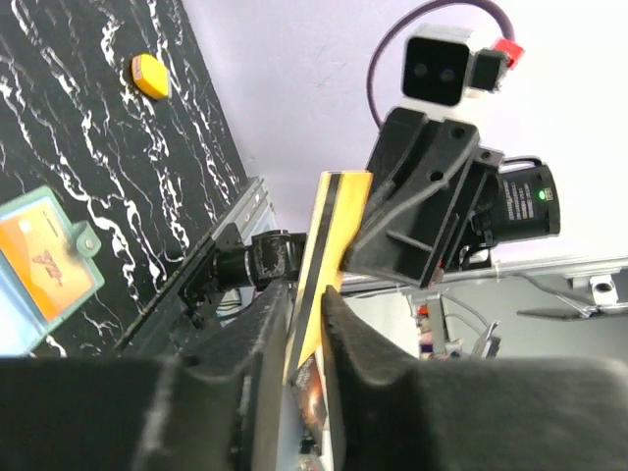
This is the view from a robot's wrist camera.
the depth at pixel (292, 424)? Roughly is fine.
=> 77 cm
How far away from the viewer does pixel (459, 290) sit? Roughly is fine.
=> 76 cm
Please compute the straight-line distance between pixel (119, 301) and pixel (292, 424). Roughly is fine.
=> 51 cm
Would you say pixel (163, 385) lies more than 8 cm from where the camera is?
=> No
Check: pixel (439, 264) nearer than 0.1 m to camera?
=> No
